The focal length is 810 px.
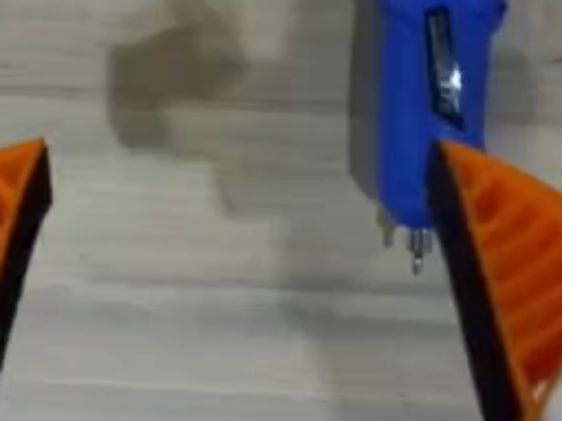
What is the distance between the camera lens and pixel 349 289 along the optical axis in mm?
406

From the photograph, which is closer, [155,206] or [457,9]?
[457,9]

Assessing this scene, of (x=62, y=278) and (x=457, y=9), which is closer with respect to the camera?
(x=457, y=9)

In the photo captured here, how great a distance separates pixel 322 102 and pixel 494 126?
84 mm

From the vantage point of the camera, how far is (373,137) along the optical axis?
38.6 centimetres

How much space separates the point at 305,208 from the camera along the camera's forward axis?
39.2cm

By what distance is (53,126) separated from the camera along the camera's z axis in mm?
369

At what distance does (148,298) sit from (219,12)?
0.471ft

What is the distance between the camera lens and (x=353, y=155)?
1.270ft

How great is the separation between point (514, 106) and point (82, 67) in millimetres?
204

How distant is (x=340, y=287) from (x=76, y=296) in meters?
0.13

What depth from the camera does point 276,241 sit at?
0.40m

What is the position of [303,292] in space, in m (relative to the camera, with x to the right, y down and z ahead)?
(0.010, 0.040, 0.404)

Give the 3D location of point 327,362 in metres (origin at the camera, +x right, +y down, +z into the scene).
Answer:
(0.023, 0.076, 0.416)

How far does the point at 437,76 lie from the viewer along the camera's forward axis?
336 mm

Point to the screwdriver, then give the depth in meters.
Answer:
(437, 3), 0.330 meters

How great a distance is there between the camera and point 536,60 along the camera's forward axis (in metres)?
0.38

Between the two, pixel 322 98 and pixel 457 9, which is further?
pixel 322 98
